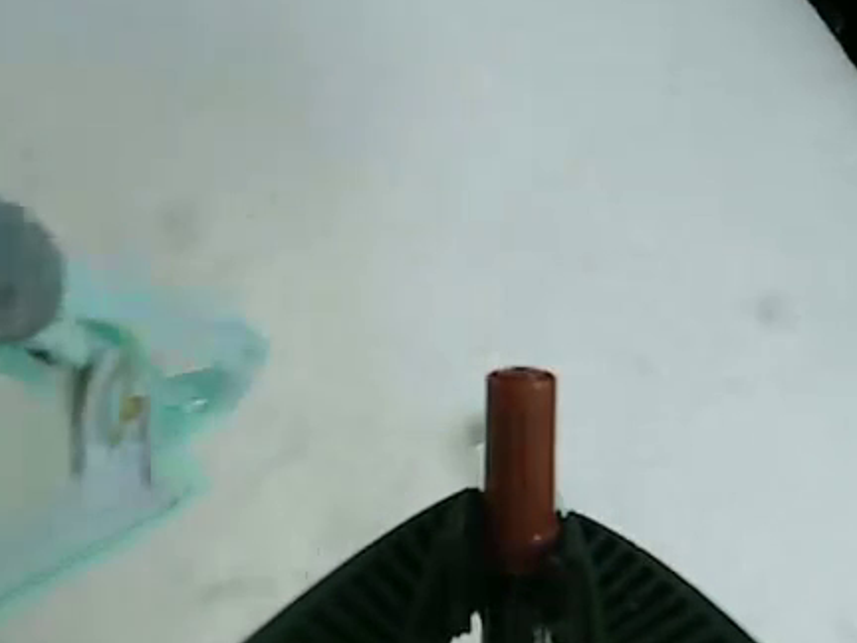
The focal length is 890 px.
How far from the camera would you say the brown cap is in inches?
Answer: From the lens, the brown cap is about 4.9 in away.
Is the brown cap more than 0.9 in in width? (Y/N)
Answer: N
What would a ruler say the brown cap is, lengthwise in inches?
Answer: Tip to tip, the brown cap measures about 1.1 in.
